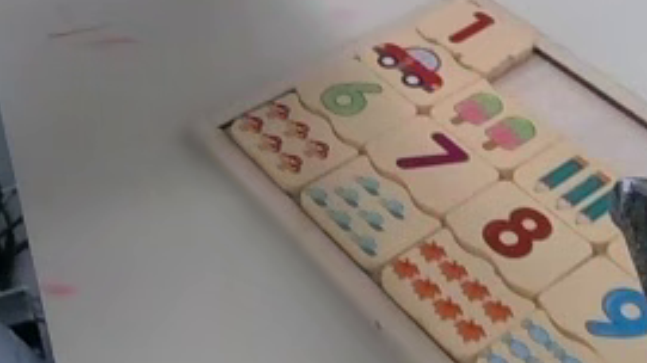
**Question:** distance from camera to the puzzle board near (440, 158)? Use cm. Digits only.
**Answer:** 29.1

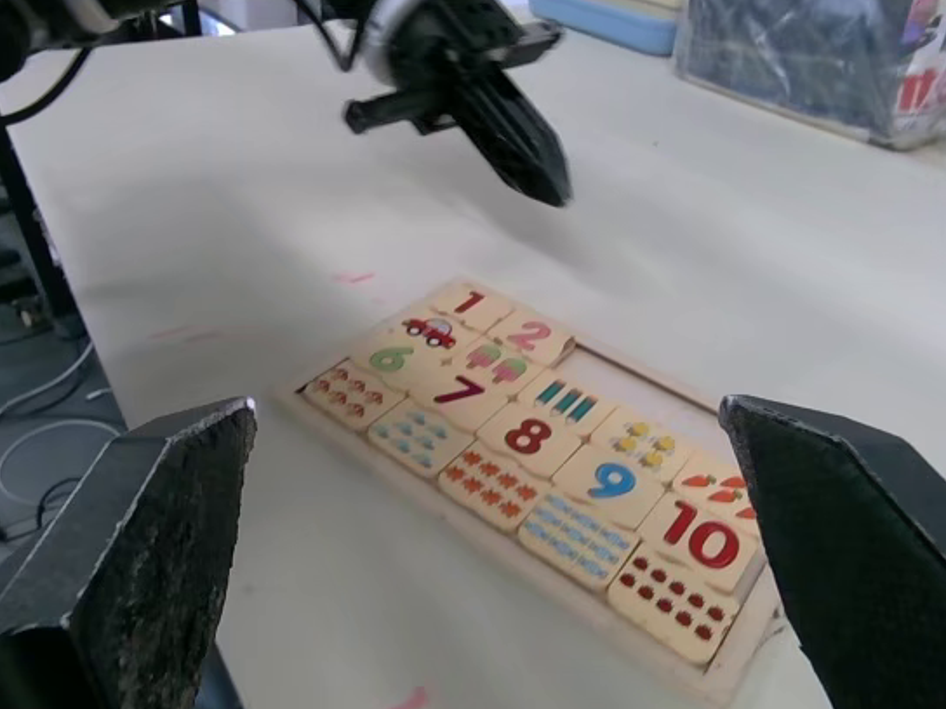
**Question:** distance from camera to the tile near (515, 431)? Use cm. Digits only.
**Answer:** 27.4

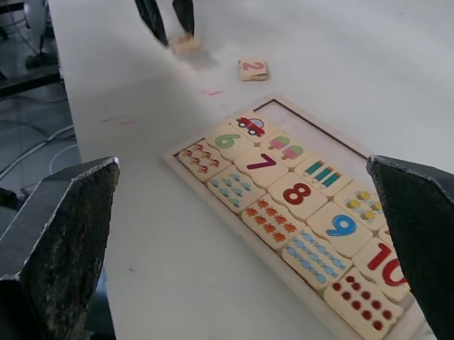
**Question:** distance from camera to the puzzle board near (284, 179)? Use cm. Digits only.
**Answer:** 26.4

